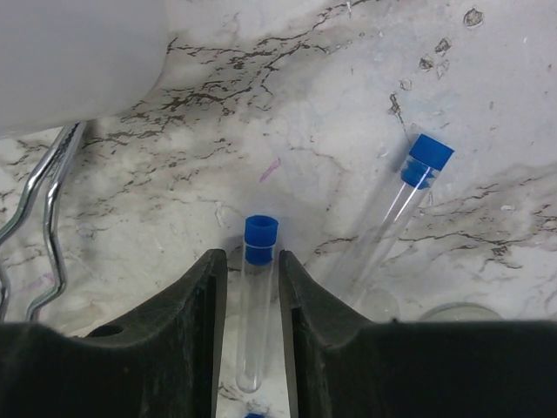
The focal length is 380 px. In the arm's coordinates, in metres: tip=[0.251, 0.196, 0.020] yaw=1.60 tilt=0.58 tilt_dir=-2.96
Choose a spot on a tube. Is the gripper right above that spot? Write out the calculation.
Tube: pixel (261, 225)
Spot straight below the gripper: (251, 258)
Offset right in the picture ≈ 0.003 m
Offset up in the picture ≈ 0.013 m
Picture right, in the arm's axes = (cos(yaw), sin(yaw)) = (cos(1.60), sin(1.60)) = (-0.029, 1.000)
Picture up, in the arm's axes = (-sin(yaw), cos(yaw)) = (-1.000, -0.029)
Move = offset right * picture right + offset up * picture up = 0.003 * (-0.029, 1.000) + 0.013 * (-1.000, -0.029) = (-0.013, 0.003) m
Goal = tip + move = (0.251, 0.196) + (-0.013, 0.003) = (0.238, 0.199) m
Length of the move = sqrt((-0.013)^2 + 0.003^2) = 0.013 m
Lined up (within 0.02 m)? 0.013 < 0.02, so yes
